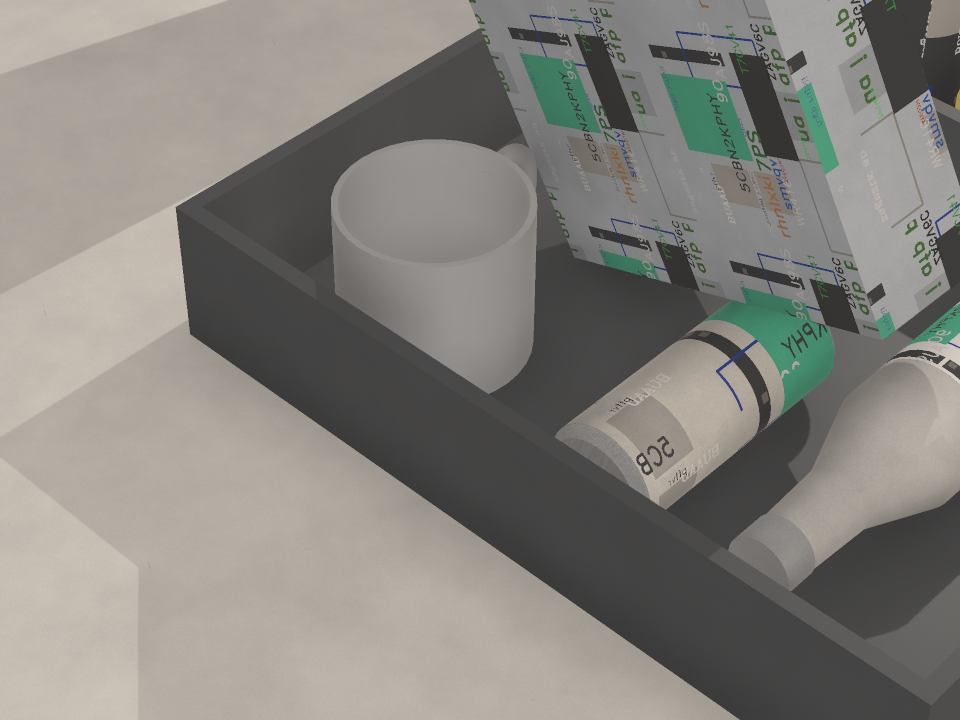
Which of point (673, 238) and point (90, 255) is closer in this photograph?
point (673, 238)

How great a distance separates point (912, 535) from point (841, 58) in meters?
0.21

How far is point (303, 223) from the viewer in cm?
101.5

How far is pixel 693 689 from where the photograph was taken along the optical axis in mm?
852

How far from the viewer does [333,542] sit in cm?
90.9

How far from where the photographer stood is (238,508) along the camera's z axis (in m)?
0.92

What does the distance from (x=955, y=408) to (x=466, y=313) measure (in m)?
0.21

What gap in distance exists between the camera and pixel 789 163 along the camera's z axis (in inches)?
33.39

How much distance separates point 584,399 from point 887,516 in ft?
0.51

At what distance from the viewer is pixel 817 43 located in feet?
2.68

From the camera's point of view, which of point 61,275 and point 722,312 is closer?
point 722,312

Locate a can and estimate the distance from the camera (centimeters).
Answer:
(702, 399), 89.8 centimeters

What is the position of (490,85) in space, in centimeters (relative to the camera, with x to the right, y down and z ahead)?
(0.5, -13.6, 107.4)

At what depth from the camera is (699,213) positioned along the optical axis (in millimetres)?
925

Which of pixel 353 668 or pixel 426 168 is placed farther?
pixel 426 168

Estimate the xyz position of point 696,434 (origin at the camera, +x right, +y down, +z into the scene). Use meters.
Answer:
(0.089, 0.031, 0.892)

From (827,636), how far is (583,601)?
132 mm

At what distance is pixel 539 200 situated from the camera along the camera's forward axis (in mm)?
1075
